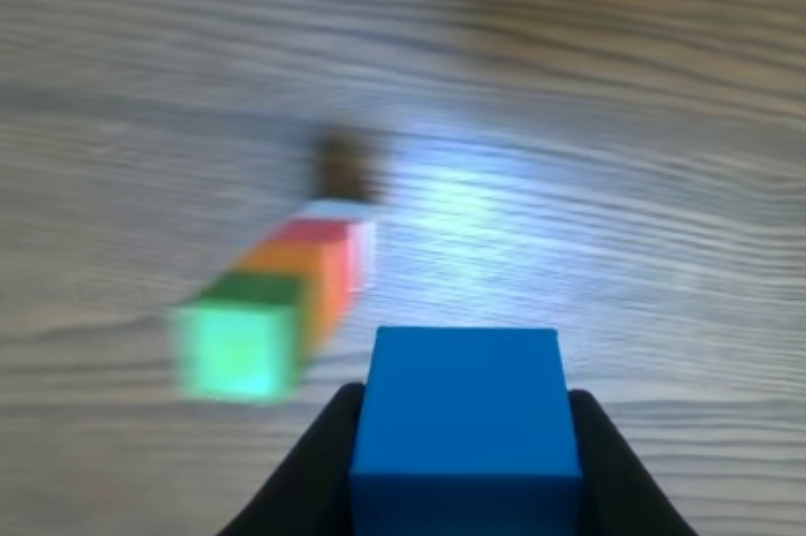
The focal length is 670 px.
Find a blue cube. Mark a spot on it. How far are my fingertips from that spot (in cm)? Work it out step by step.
Where the fingertips would meet: at (460, 426), depth ~ 9.9 cm
Blue cube: at (467, 476), depth ~ 7.1 cm
Forward = object depth - fingertip depth = 7.1 - 9.9 = -2.8 cm
Right of the fingertips ~ 0.1 cm
Down from the fingertips ~ -0.3 cm
Distance = sqrt(forward**2 + right**2 + down**2) = sqrt((-2.8)**2 + 0.1**2 + (-0.3)**2) = 2.8 cm
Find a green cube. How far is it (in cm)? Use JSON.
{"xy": [238, 325], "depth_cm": 17.4}
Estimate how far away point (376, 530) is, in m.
0.066
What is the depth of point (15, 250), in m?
0.267
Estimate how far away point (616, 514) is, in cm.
6.7
